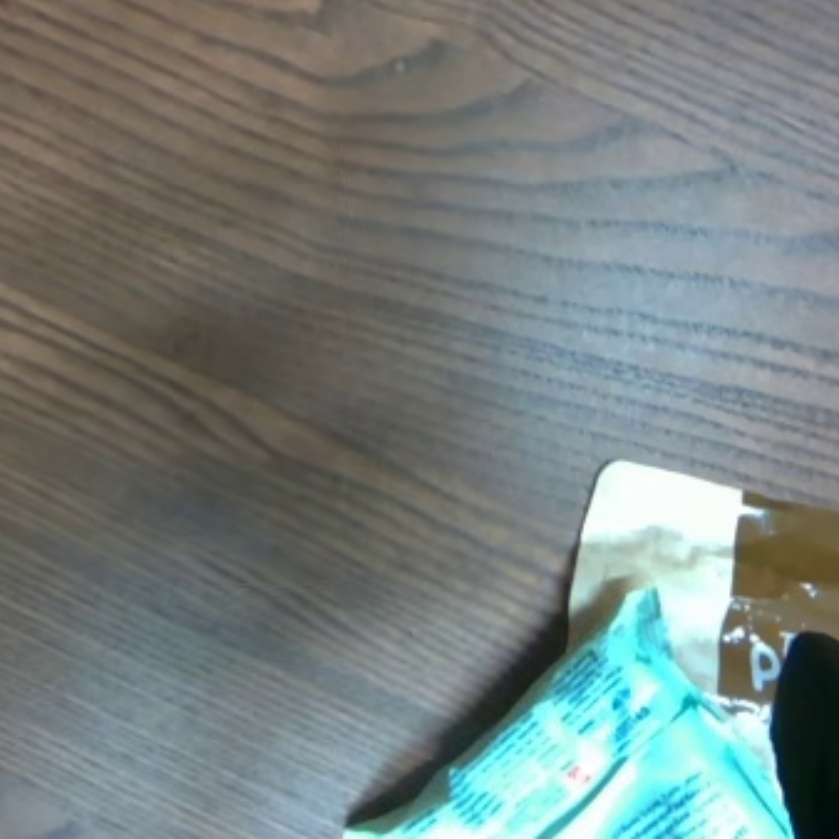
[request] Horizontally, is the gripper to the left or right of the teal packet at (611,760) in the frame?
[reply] left
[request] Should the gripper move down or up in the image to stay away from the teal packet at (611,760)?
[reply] up
